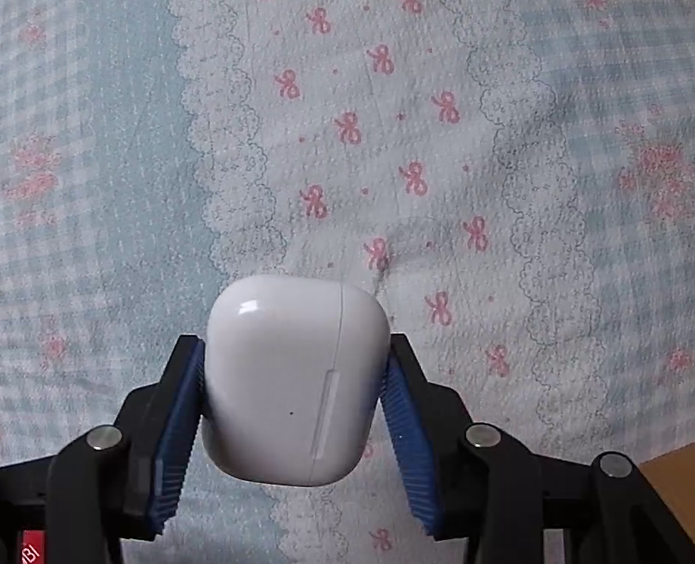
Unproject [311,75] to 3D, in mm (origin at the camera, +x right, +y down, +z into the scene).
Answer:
(-16, -98, 207)

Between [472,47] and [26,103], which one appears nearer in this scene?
[472,47]

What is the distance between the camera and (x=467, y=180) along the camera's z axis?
7.96 inches

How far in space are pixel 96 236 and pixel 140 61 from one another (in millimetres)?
100

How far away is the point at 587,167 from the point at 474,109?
0.203 ft

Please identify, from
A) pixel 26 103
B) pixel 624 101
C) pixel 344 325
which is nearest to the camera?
pixel 344 325

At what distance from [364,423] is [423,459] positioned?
3.1cm

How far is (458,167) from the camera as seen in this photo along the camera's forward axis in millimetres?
202

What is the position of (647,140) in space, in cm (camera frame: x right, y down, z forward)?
(15.4, -6.5, 19.1)

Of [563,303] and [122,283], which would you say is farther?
[122,283]

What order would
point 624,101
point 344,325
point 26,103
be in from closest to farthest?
point 344,325 < point 624,101 < point 26,103

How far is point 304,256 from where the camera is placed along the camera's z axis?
21.6cm

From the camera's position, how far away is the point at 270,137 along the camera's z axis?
21.2cm

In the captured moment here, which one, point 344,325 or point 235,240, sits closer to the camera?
point 344,325

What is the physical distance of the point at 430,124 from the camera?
0.20 m

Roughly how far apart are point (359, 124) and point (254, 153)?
0.05 meters

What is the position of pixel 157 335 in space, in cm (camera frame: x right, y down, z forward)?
(-9.7, 2.9, 22.5)

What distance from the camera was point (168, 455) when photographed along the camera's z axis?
0.07m

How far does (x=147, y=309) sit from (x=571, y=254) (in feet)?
0.69

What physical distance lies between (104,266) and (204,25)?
14.1 cm

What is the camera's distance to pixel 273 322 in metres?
0.10

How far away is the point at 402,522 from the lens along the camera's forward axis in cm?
22.3

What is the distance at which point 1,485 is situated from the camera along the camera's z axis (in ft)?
0.20
